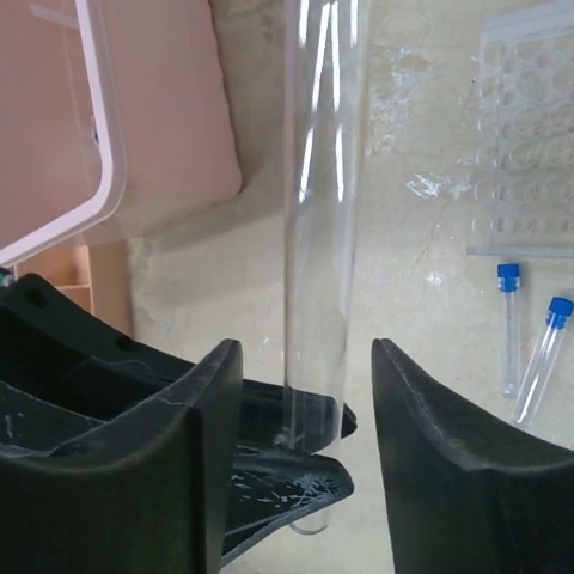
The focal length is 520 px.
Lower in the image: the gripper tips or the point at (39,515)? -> the point at (39,515)
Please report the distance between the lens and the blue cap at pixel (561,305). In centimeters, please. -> 29.8 centimetres
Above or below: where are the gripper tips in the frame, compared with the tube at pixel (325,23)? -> below
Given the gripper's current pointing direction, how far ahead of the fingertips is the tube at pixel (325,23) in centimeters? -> 5.7 centimetres
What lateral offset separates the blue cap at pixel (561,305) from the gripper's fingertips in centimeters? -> right by 14.5 centimetres
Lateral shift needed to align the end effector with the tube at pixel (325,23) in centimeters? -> right by 0.5 centimetres
